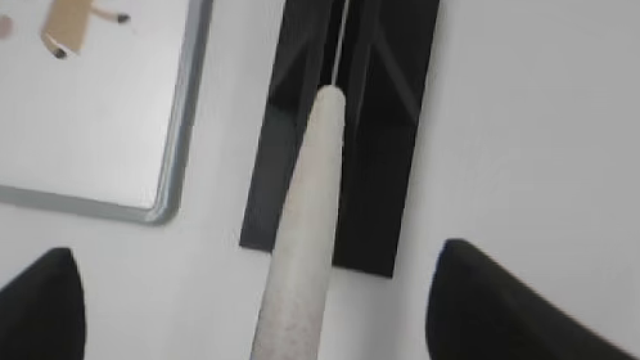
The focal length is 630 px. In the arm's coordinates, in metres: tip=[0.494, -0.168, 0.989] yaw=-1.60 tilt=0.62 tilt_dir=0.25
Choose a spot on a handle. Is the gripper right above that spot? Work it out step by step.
Handle: pixel (294, 318)
Going straight down, the gripper lands at: (293, 287)
Offset right in the image ≈ 0.000 m
Offset up in the image ≈ -0.009 m
Image right, in the arm's axes = (cos(yaw), sin(yaw)) = (cos(-1.60), sin(-1.60)) = (-0.029, -1.000)
Image up, in the arm's axes = (-sin(yaw), cos(yaw)) = (1.000, -0.029)
Move = offset right × image right + offset up × image up = 0.000 × (-0.029, -1.000) + (-0.009) × (1.000, -0.029) = (-0.009, 0.000) m
New position = tip + move = (0.494, -0.168) + (-0.009, 0.000) = (0.485, -0.168) m
Distance to move = √((-0.009)² + 0.000²) = 0.009 m
Lined up (within 0.02 m)? 0.009 < 0.02, so yes
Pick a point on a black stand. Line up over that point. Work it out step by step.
Black stand: pixel (391, 72)
Going straight down, the gripper lands at: (293, 287)
Offset right in the image ≈ 0.033 m
Offset up in the image ≈ 0.084 m
Image right, in the arm's axes = (cos(yaw), sin(yaw)) = (cos(-1.60), sin(-1.60)) = (-0.029, -1.000)
Image up, in the arm's axes = (-sin(yaw), cos(yaw)) = (1.000, -0.029)
Move = offset right × image right + offset up × image up = 0.033 × (-0.029, -1.000) + 0.084 × (1.000, -0.029) = (0.083, -0.035) m
New position = tip + move = (0.494, -0.168) + (0.083, -0.035) = (0.577, -0.203) m
Distance to move = √(0.083² + (-0.035)²) = 0.090 m
Lined up before the move (within 0.02 m)? 0.090 ≥ 0.02, so no
